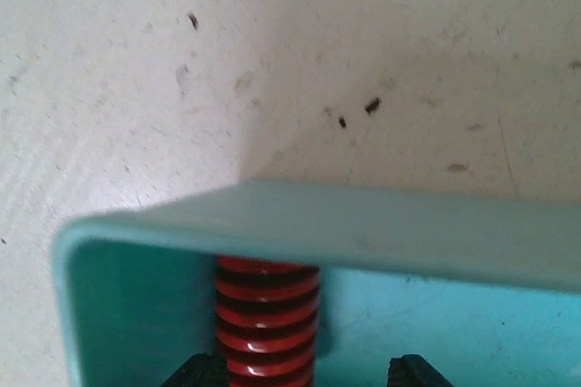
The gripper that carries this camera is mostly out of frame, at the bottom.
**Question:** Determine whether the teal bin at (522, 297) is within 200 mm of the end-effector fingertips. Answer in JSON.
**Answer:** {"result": true}

